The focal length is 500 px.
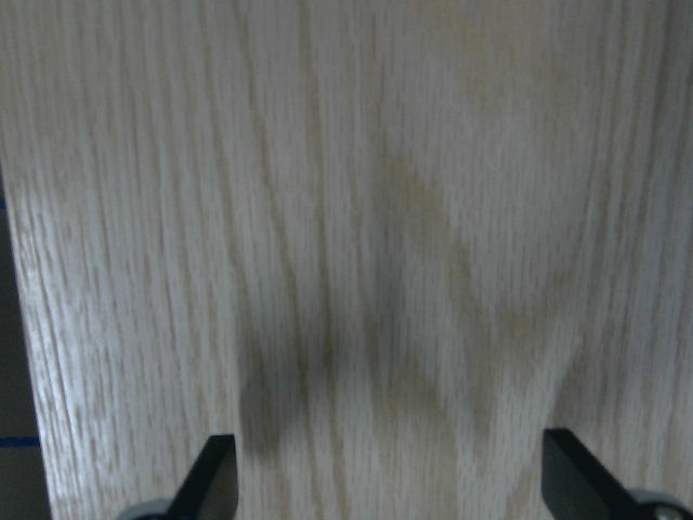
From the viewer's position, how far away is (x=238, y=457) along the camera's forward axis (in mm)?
168

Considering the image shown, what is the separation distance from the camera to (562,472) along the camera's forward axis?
131 mm
